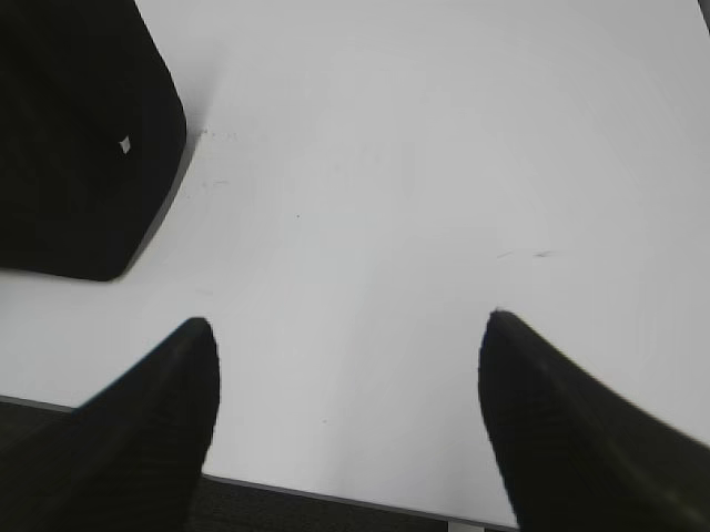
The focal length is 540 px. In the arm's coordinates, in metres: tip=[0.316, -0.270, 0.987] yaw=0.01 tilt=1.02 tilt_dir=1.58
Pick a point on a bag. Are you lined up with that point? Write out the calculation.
Bag: at (79, 144)
Where the gripper would land if lowered straight down: (351, 502)
Gap right in the picture: about -0.148 m
Gap up in the picture: about 0.174 m
Picture right, in the arm's axes = (cos(yaw), sin(yaw)) = (cos(0.01), sin(0.01)) = (1.000, 0.010)
Picture up, in the arm's axes = (-sin(yaw), cos(yaw)) = (-0.010, 1.000)
Move = gap right * picture right + gap up * picture up = -0.148 * (1.000, 0.010) + 0.174 * (-0.010, 1.000) = (-0.150, 0.173) m
New position = tip + move = (0.316, -0.270) + (-0.150, 0.173) = (0.166, -0.097) m
Length of the move = sqrt((-0.150)^2 + 0.173^2) = 0.229 m
Lined up (within 0.02 m)? 0.229 >= 0.02, so no
